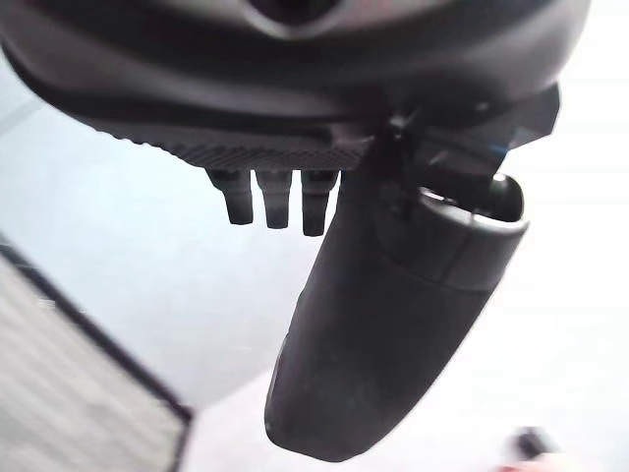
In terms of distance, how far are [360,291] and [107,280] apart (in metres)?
1.267

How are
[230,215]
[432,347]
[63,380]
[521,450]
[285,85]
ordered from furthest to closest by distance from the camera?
[63,380] > [521,450] > [230,215] > [432,347] > [285,85]

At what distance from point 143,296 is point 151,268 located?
11.9 centimetres

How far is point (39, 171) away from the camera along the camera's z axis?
920mm

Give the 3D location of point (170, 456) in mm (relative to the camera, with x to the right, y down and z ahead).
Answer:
(-506, 732, 1034)

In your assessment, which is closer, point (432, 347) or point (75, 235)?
point (432, 347)

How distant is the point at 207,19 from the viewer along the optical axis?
0.039m

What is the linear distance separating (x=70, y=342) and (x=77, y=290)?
0.195 meters

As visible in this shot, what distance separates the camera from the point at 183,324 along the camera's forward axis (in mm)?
1188

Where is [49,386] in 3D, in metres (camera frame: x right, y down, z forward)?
(-0.834, 0.436, 0.918)

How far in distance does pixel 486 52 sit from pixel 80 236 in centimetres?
127.0

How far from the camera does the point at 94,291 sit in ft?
3.534

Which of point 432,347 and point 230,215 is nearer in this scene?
point 432,347

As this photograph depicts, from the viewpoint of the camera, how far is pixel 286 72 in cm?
4.5

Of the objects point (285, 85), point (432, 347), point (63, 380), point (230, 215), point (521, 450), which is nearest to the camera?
point (285, 85)

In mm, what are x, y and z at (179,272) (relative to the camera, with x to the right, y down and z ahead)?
(-512, 94, 1115)

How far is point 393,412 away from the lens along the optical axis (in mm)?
82

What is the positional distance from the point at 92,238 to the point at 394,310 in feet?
4.042

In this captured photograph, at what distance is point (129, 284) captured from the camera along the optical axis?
1.093 m

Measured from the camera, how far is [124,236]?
3.388 ft

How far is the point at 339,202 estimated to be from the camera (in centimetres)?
7.4

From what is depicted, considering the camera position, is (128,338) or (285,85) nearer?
(285,85)
